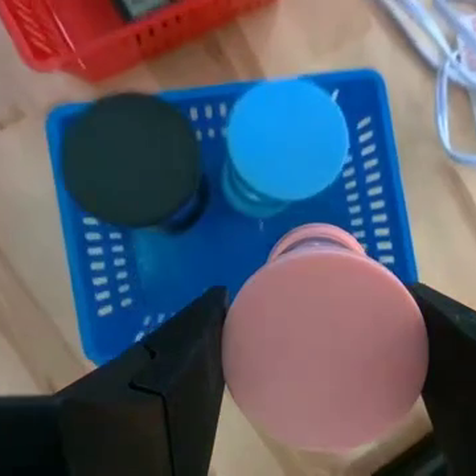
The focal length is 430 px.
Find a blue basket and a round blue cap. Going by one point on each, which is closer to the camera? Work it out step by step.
Blue basket: at (142, 270), depth ≈ 23.7 cm
Round blue cap: at (288, 130), depth ≈ 15.0 cm
Compare the depths: 15.0 < 23.7
Closer to the camera: round blue cap
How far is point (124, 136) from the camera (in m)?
0.142
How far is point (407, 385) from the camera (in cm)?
8.6
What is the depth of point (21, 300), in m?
0.230
